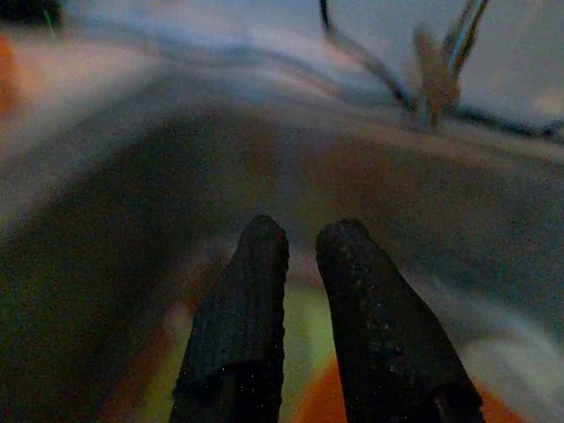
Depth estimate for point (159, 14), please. Approx. 36.9 centimetres
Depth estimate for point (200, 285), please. Approx. 32.6 centimetres
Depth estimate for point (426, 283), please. Approx. 38.2 centimetres
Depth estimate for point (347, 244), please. Approx. 8.1 centimetres
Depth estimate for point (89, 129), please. Approx. 22.3 centimetres
